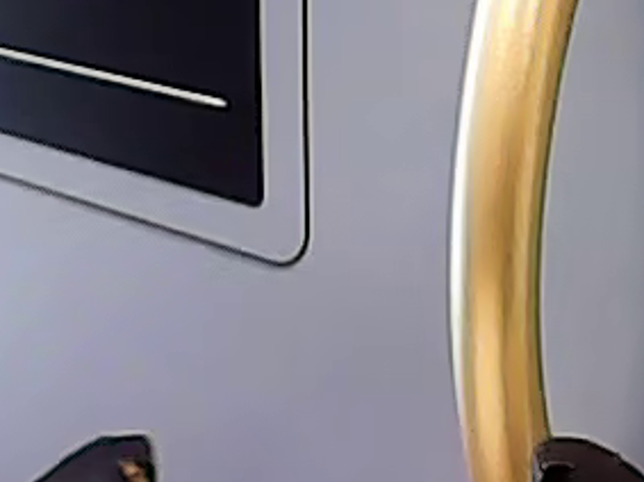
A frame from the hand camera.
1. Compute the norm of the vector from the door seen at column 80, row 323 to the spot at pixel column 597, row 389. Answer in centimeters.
~12.8 cm
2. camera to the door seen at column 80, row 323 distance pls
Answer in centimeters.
~30.3 cm
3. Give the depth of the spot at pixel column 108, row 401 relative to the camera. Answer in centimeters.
~30.4 cm
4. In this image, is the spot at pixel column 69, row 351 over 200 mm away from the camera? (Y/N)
Y
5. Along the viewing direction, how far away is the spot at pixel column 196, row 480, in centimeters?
~29.0 cm
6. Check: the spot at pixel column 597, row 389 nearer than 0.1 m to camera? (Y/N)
N
